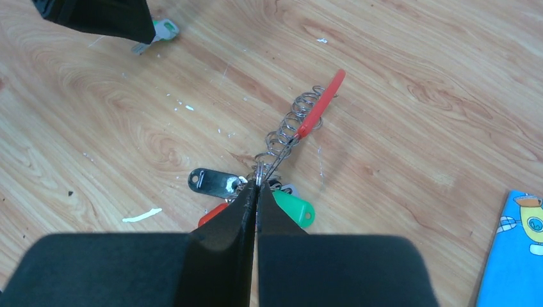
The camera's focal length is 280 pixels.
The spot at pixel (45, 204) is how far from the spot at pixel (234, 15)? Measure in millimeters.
258

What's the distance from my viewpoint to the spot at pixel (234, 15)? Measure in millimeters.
298

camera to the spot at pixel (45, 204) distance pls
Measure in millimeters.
239

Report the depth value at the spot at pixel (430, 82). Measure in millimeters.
273

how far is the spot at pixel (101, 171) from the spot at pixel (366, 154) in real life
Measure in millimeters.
241

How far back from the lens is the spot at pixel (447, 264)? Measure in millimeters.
223

